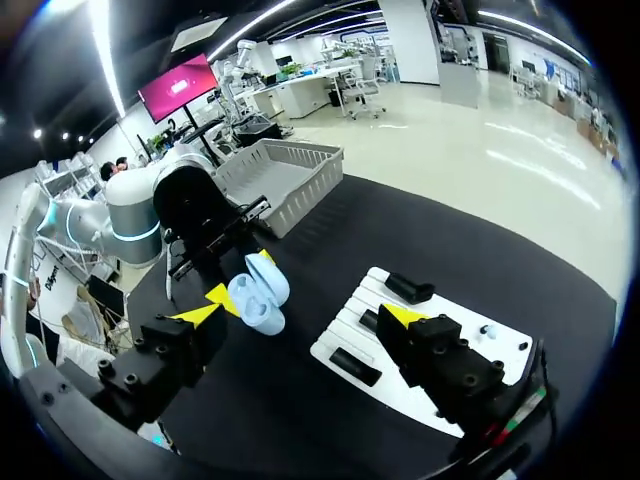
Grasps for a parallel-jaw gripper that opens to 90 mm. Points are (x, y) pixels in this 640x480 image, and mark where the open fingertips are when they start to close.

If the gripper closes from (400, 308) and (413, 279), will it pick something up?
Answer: Yes

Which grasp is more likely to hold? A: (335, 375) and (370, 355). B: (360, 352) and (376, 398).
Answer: A

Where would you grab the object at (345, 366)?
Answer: [[345, 381], [366, 354]]

